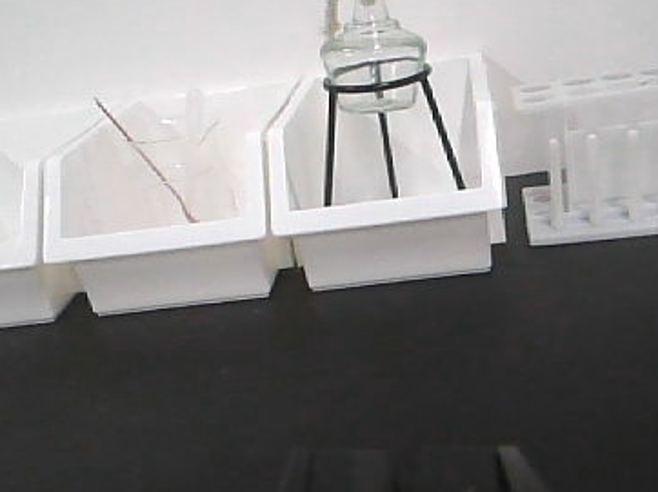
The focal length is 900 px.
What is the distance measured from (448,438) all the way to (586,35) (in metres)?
0.441

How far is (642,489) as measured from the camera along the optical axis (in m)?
0.379

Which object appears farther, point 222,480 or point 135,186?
point 135,186

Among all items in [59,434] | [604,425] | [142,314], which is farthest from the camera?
[142,314]

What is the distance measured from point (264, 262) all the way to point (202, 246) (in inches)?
1.89

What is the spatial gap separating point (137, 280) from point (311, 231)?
138 mm

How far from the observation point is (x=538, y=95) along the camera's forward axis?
656 mm

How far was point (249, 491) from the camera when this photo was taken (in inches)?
16.99

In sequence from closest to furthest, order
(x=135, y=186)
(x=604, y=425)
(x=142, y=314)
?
(x=604, y=425), (x=142, y=314), (x=135, y=186)

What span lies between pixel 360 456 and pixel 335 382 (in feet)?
1.350

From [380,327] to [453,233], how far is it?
0.085 metres

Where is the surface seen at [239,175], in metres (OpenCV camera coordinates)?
(-0.074, -0.059, 0.763)

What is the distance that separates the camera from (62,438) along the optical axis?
51.2 cm

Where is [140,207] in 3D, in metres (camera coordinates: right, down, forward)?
(-0.150, -0.030, 0.739)

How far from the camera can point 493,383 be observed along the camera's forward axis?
48.1cm

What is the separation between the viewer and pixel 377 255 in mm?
616

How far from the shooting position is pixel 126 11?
31.15 inches

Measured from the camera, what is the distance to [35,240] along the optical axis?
0.633 m

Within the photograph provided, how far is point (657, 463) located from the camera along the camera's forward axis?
1.293 feet

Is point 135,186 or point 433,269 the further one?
point 135,186

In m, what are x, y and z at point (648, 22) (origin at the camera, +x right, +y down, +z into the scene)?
(0.266, -0.187, 0.739)

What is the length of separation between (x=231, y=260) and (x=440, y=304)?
15.0 cm

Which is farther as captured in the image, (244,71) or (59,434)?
(244,71)
